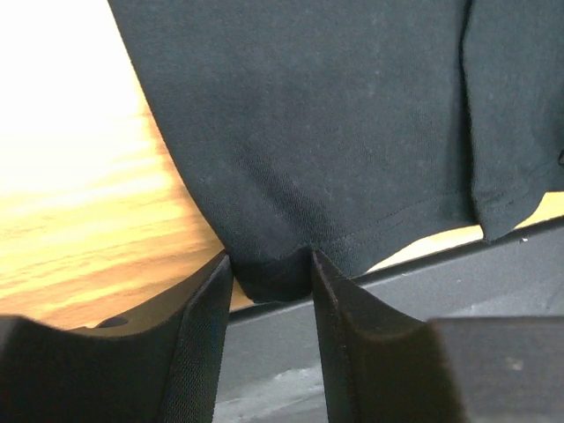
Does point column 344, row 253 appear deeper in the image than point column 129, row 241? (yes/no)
Yes.
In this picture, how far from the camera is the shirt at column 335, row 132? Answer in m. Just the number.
0.144
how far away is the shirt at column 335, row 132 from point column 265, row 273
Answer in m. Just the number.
0.067
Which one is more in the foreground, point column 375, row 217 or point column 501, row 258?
point column 375, row 217
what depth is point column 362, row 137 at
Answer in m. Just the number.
0.149
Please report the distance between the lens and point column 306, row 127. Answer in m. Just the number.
0.140
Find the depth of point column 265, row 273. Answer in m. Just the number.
0.151
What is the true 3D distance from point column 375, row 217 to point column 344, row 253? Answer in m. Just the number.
0.023
